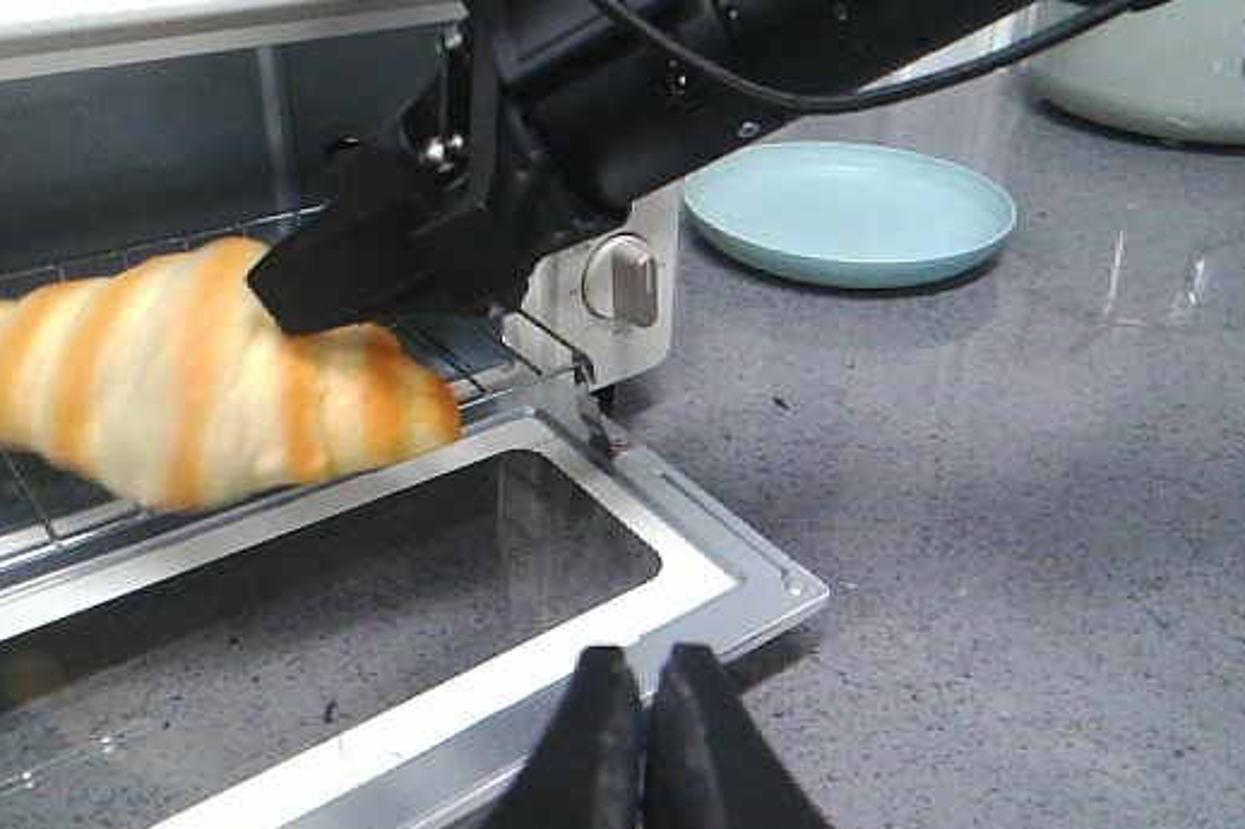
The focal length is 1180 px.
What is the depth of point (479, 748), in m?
0.321
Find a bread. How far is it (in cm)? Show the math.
Pixel: (152, 380)
Edges: (148, 261), (212, 505)
Span in the image = sqrt((212 - 148)**2 + (505 - 261)**2) = 252 px
True span ~ 7.1 cm
Depth = focal length * true span / span in the image = 1180 * 7.1 / 252 = 33.2 cm
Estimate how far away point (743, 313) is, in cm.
62.4
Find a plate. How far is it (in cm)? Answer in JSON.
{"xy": [847, 215], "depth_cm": 73.2}
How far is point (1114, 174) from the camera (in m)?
0.803
